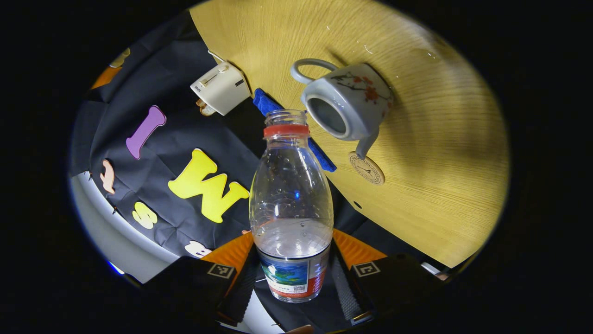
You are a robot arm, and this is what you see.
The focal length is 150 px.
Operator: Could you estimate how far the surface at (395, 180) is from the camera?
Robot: 24.5 cm
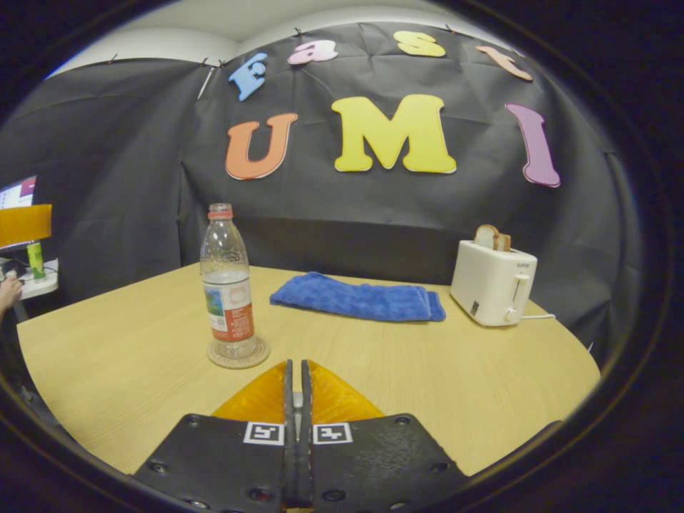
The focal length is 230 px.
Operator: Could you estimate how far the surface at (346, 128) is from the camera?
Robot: 69.0 cm
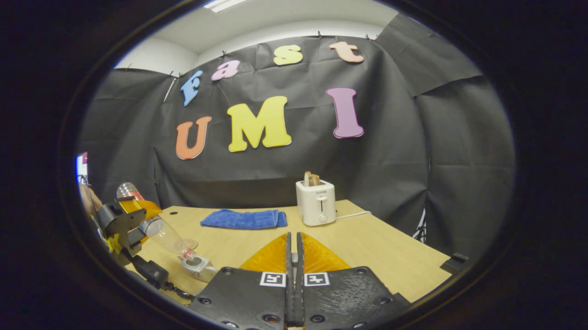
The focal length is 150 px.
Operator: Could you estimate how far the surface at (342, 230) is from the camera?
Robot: 47.9 cm
